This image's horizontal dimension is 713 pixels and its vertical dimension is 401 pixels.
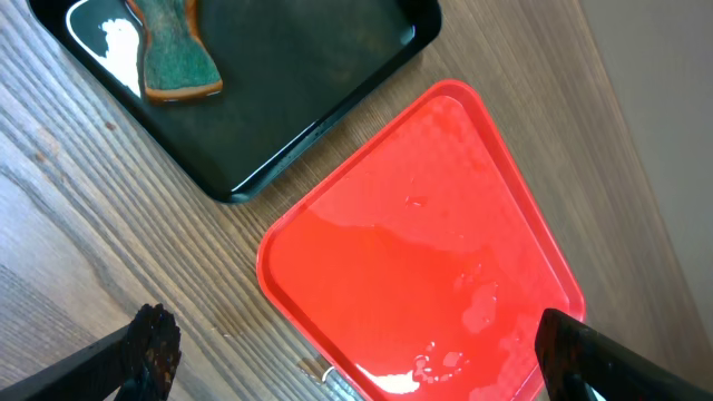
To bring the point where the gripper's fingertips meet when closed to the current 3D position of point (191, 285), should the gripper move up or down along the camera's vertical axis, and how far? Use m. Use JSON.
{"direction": "down", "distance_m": 0.036}

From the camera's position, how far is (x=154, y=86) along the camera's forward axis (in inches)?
9.87

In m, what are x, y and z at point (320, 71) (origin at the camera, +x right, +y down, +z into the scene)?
(-0.033, -0.117, 0.326)

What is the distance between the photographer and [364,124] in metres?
0.35

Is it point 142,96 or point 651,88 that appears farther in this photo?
point 651,88

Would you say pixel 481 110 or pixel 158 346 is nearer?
pixel 158 346

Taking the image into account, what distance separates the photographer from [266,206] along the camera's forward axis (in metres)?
0.32

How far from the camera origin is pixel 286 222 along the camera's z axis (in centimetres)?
32.3

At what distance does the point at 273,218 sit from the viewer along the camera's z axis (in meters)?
0.32

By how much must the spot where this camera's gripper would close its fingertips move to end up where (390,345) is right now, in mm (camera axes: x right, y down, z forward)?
(37, 120, 289)

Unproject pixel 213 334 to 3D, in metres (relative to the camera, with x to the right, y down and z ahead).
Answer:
(-0.123, 0.114, 0.309)

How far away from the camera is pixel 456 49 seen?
0.39 meters

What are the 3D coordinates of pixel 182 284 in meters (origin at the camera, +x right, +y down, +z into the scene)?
(-0.143, 0.068, 0.295)

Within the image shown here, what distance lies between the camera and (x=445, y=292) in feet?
1.34

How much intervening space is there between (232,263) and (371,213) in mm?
138

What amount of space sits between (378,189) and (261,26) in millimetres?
180

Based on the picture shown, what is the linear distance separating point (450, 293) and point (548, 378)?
0.33 meters

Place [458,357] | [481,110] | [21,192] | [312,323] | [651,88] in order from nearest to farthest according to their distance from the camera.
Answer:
[21,192]
[312,323]
[481,110]
[458,357]
[651,88]

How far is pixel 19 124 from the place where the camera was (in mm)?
244

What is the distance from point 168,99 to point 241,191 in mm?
87

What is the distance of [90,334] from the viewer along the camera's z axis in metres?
0.27

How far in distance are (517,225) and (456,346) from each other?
16.6 centimetres

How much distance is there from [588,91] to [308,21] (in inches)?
15.80

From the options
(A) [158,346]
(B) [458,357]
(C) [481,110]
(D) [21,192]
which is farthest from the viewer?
(B) [458,357]

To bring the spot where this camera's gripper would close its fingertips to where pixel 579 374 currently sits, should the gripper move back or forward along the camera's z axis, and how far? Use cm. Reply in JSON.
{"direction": "back", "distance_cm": 1.7}

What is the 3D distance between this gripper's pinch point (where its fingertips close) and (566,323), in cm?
5.1

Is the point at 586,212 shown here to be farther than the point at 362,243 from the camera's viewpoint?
Yes
